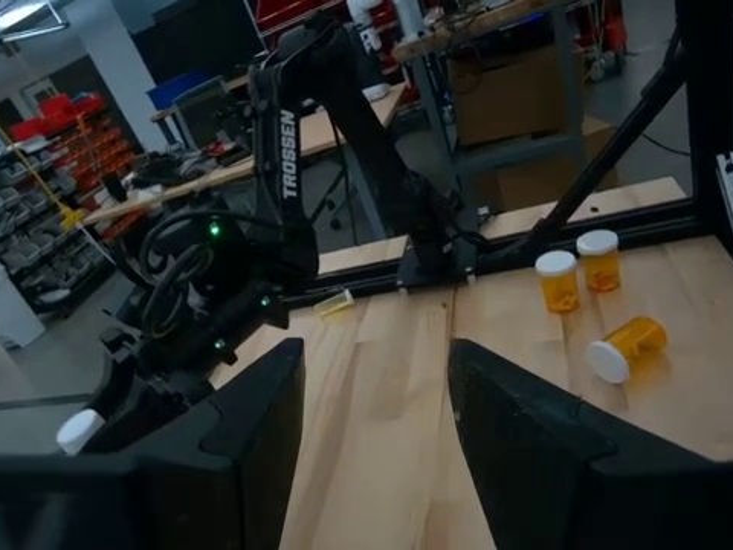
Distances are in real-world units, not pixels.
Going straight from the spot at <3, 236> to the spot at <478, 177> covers 344 cm.
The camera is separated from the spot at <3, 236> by 353 cm.
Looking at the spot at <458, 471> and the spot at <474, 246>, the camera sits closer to the spot at <458, 471>.
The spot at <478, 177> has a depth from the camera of 247 cm.
